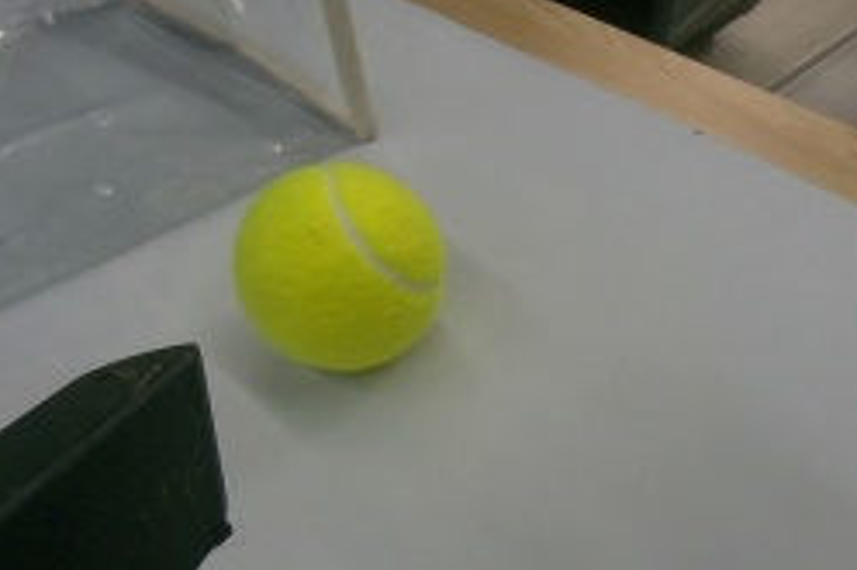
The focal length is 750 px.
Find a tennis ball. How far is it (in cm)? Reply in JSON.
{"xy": [340, 240], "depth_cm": 21.8}
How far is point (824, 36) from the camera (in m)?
2.028
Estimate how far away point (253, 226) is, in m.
0.225
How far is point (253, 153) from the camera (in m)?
0.339
